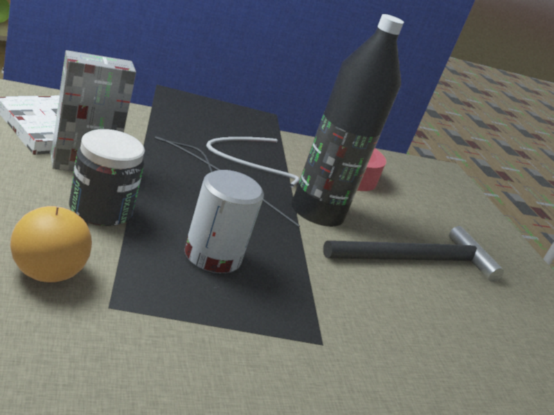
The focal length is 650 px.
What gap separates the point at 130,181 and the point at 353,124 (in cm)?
31.5

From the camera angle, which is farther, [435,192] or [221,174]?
[435,192]

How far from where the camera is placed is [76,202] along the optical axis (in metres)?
0.798

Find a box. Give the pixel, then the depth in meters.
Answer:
[89, 102], 0.853 meters

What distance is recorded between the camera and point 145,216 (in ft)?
2.817

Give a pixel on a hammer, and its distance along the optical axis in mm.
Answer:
(420, 252), 960 mm

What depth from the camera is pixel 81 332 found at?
651mm

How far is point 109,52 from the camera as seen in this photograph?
131.0cm

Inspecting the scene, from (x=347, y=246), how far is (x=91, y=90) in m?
0.403

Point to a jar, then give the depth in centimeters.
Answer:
(106, 177), 77.0 centimeters

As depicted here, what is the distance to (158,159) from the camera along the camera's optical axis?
1.003 m

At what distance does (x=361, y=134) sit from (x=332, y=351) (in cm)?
31.8

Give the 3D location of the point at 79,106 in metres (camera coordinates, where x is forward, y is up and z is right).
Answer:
(0.852, 0.132, -0.260)

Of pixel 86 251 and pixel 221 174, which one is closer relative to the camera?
pixel 86 251

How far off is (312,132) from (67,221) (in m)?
0.913

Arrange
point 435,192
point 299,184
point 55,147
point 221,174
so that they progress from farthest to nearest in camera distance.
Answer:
point 435,192
point 299,184
point 55,147
point 221,174

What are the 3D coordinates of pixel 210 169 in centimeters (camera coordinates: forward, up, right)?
(102.1, 6.0, -10.5)

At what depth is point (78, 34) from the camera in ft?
4.187

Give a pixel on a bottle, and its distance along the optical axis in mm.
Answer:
(350, 127), 900 mm

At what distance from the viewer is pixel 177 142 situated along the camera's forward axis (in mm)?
1063

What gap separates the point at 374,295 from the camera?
863 mm
